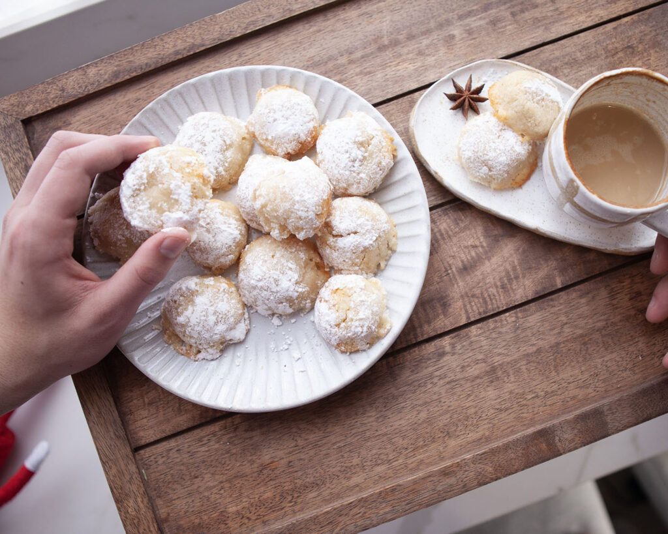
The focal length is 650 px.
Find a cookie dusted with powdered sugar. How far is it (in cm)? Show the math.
Pixel: (284, 195)
Edges: (239, 180), (329, 211)
Span in the image = √((329 - 239)² + (211 - 180)²) = 95 px
Actual span ≈ 5.6 cm
Distance = focal length · actual span / span in the image = 650 · 5.6 / 95 = 38.3 cm
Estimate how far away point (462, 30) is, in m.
0.449
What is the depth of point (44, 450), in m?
0.565
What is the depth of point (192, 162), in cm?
37.2
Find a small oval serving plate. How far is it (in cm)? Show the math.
Pixel: (505, 201)
Edges: (421, 97), (634, 253)
Span in the image = √((634 - 421)² + (253 - 97)²) = 264 px
Actual span ≈ 17.5 cm
Distance = focal length · actual span / span in the image = 650 · 17.5 / 264 = 43.1 cm
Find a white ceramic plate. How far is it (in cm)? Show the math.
Pixel: (297, 338)
Edges: (254, 410), (289, 68)
Span in the image = √((289 - 254)² + (410 - 68)²) = 344 px
Actual span ≈ 21.8 cm
Distance = focal length · actual span / span in the image = 650 · 21.8 / 344 = 41.2 cm
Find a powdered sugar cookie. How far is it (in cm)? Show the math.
Pixel: (166, 189)
Edges: (123, 214), (204, 165)
Span in the image = √((204 - 123)² + (214 - 165)²) = 95 px
Actual span ≈ 5.3 cm
Distance = focal length · actual span / span in the image = 650 · 5.3 / 95 = 36.3 cm
